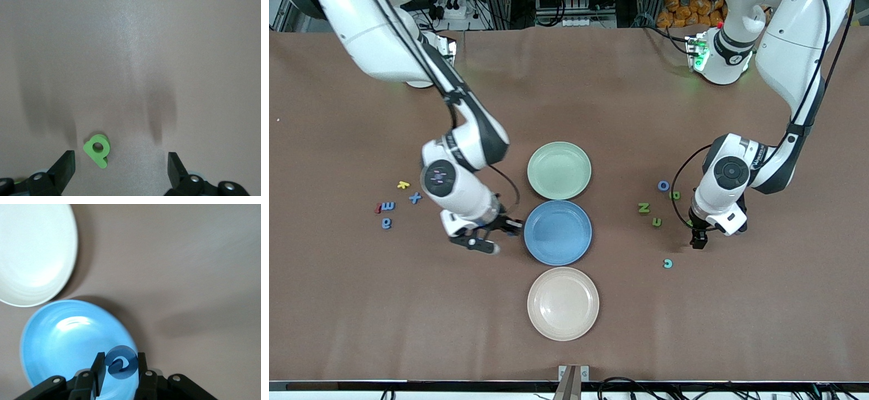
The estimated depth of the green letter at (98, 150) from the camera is 6.6 in.
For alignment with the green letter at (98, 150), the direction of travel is left.
